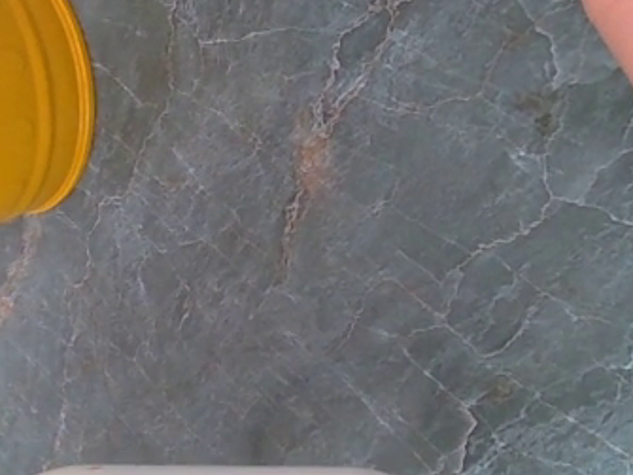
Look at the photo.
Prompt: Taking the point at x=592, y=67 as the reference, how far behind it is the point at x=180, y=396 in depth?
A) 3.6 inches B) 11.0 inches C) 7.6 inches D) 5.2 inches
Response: A) 3.6 inches

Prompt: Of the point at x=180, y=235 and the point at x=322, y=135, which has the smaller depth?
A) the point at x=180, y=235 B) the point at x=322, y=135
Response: B) the point at x=322, y=135

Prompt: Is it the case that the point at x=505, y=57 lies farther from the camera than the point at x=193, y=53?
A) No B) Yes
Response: A) No

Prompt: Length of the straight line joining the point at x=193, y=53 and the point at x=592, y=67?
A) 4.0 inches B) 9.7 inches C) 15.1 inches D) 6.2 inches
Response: A) 4.0 inches

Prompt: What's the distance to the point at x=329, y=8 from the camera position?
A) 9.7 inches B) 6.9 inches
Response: B) 6.9 inches

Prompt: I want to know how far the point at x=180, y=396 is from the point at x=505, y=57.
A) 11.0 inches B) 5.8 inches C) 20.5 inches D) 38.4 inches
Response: B) 5.8 inches

